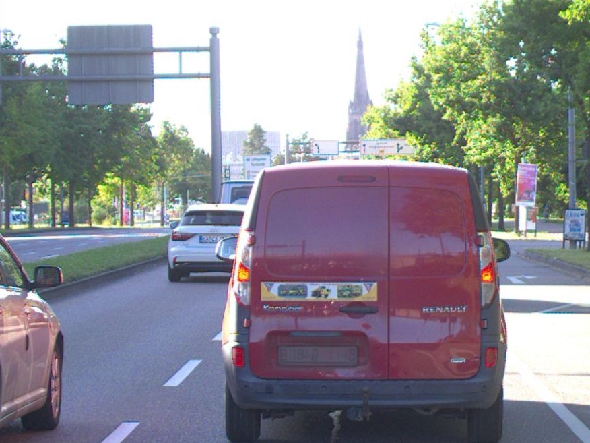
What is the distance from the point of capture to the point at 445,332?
1346 centimetres

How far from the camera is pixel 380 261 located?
13454 mm

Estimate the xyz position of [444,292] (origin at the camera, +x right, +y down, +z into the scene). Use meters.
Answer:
(0.87, 0.42, 13.46)

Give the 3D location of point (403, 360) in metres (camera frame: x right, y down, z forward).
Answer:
(0.63, 0.80, 13.45)

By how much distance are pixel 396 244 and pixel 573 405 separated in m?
4.22

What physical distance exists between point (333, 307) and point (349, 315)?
0.36ft

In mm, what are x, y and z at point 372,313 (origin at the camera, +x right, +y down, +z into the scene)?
(456, 531, 13470)

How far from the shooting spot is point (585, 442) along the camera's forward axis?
14683 millimetres

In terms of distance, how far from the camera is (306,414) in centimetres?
1346

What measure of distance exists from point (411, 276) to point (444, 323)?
0.34 m

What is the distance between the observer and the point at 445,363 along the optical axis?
1346 centimetres

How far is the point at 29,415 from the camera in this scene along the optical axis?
13576mm

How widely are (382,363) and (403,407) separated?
0.94 feet

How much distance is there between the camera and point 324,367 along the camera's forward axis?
44.3ft

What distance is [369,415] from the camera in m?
13.4

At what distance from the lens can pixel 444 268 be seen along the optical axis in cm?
1347
